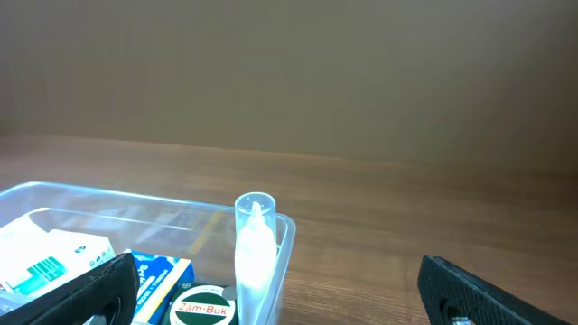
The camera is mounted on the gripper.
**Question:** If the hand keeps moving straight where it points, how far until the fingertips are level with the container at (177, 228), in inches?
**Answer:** ~7.0 in.

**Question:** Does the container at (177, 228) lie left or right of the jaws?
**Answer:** Left.

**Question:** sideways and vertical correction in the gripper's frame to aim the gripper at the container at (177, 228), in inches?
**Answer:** Left by 4.6 in, down by 4.8 in.

